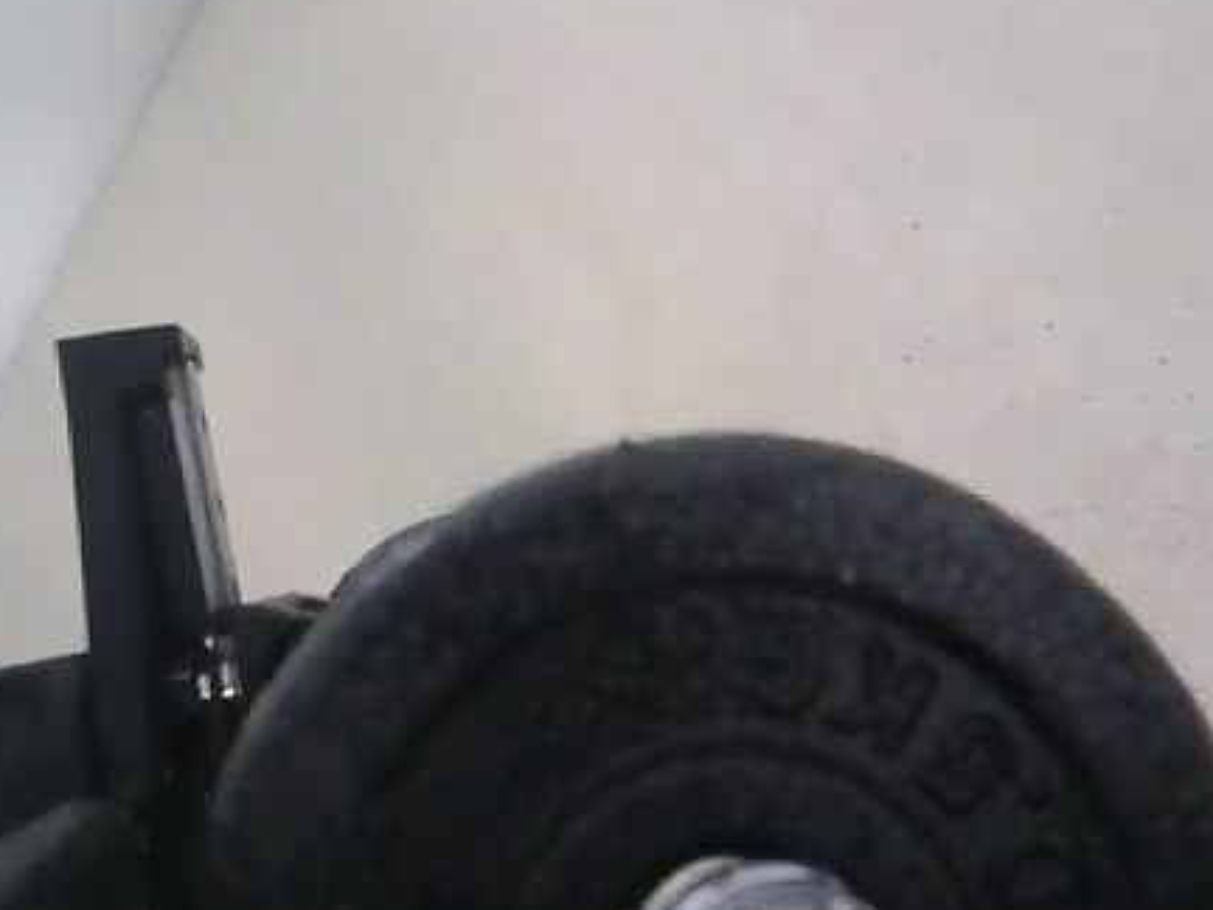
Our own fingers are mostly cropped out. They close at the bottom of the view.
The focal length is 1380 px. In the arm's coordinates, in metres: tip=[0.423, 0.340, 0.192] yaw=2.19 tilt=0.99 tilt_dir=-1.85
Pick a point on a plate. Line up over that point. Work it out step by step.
Plate: at (731, 672)
Where the gripper would land: (688, 898)
Offset right in the image ≈ 0.017 m
Offset up in the image ≈ 0.015 m
Image right, in the arm's axes = (cos(yaw), sin(yaw)) = (cos(2.19), sin(2.19)) = (-0.580, 0.814)
Image up, in the arm's axes = (-sin(yaw), cos(yaw)) = (-0.814, -0.580)
Move = offset right × image right + offset up × image up = 0.017 × (-0.580, 0.814) + 0.015 × (-0.814, -0.580) = (-0.022, 0.005) m
Goal = tip + move = (0.423, 0.340) + (-0.022, 0.005) = (0.401, 0.345) m
Length of the move = √((-0.022)² + 0.005²) = 0.023 m
Lined up to begin with (within 0.02 m)? 0.023 ≥ 0.02, so no
